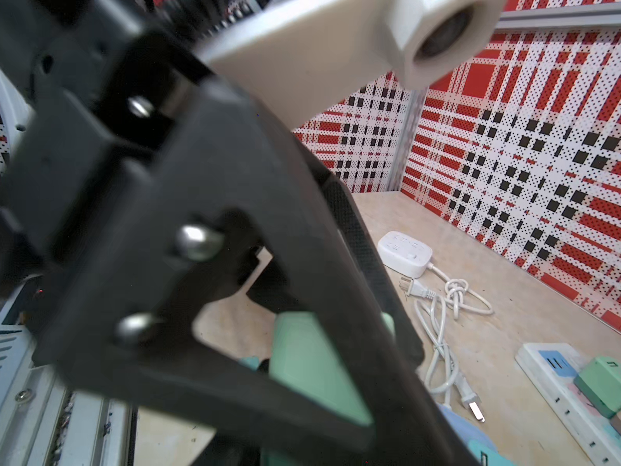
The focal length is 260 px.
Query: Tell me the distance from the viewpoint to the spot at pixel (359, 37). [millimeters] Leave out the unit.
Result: 77
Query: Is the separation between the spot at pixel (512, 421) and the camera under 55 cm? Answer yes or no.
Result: yes
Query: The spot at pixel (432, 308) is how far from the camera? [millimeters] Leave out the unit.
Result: 405
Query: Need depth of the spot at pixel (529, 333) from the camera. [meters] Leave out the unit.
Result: 0.398
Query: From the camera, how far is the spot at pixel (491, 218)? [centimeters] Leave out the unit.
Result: 66.3
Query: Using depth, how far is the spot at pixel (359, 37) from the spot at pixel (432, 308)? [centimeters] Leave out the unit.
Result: 41.0
